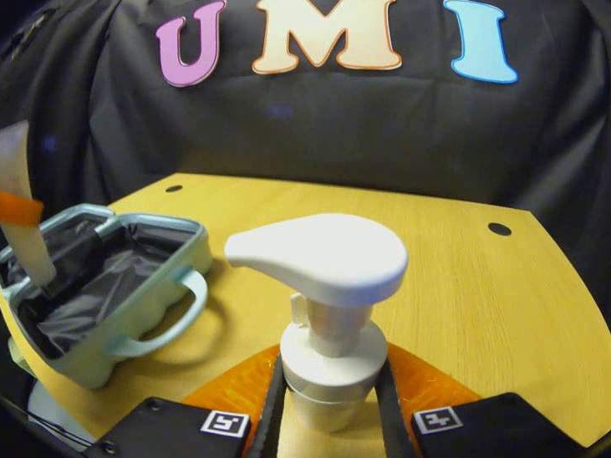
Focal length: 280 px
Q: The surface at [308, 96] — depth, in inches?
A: 24.0
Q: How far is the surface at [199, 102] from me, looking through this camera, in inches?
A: 26.9
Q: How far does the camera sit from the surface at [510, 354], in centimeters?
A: 22.7
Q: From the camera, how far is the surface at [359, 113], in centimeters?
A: 59.6
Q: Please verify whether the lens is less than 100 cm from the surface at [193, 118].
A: Yes
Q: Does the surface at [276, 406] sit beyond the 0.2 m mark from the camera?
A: No
